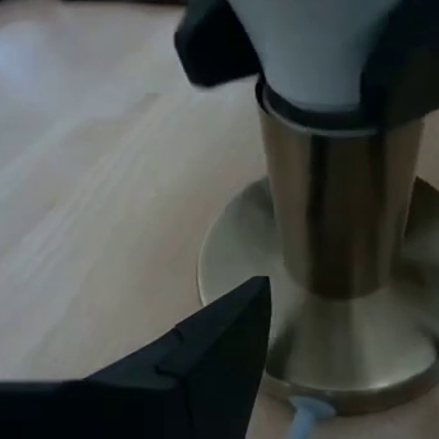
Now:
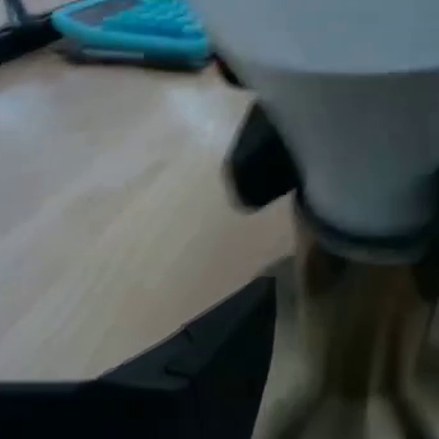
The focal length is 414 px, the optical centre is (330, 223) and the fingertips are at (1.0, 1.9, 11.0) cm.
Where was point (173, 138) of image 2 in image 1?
[166, 70]
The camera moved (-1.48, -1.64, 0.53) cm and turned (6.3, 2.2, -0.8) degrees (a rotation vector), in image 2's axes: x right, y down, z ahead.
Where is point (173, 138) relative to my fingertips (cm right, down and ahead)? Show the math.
In image 1: (166, 70)
Lens distortion: small
With the camera's turn undone = (166, 70) rotated by (-6.3, -2.2, 0.8) degrees = (155, 116)
Shift in y = 116 - 138 = -22 px
Pixels from centre = 116 - 223 = -107 px
Depth = (focal length * move down - pixels from centre * move ahead) / shift = (414 * (-1.64) - (-107) * 0.53) / (-22) = (-678.96 - (-56.71)) / (-22) = -622.25 / (-22) = 28.3 cm
Right of the camera = (x - centre x) * depth / focal length = (173 - 330) * 28.3 / 414 = -10.7 cm
Down from the camera = (y - centre y) * depth / focal length = (138 - 223) * 28.3 / 414 = -5.8 cm
From the fingertips = (right, down, depth) - fingertips = (-10.7, -5.8, 28.3) - (1.0, 1.9, 11.0) = (-11.7, -7.7, 17.3) cm
Between the fingers? no
